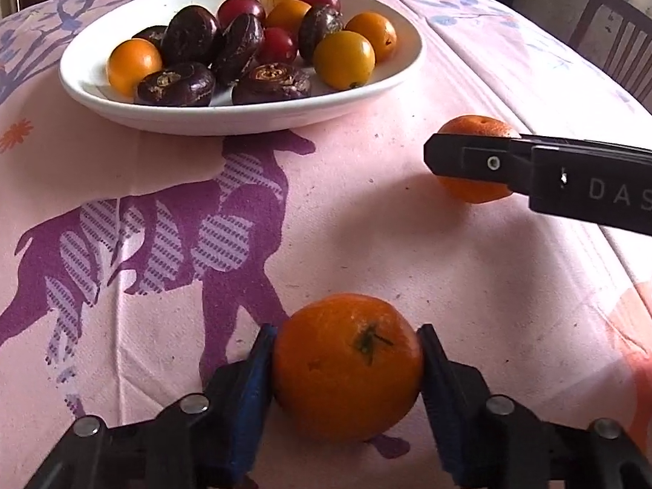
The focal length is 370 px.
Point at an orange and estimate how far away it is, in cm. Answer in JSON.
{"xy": [345, 376], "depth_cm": 9.1}
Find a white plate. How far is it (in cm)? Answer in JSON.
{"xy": [83, 59], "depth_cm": 18.4}
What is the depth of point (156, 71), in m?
0.171
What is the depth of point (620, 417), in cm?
11.5
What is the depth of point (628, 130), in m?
0.268
